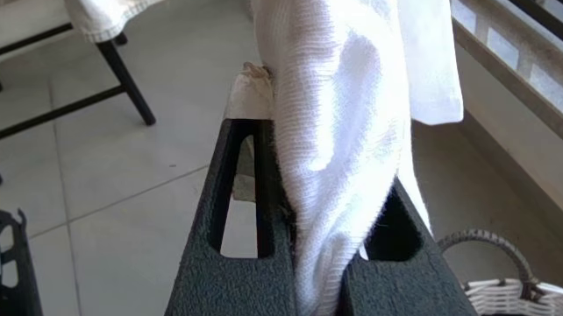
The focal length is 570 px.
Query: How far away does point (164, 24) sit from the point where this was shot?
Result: approximately 1.76 m
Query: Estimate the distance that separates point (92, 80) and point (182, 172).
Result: approximately 0.50 m
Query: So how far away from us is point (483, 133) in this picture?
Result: approximately 1.20 m
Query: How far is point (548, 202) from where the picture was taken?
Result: approximately 1.08 m
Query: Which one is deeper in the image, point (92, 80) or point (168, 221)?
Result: point (92, 80)
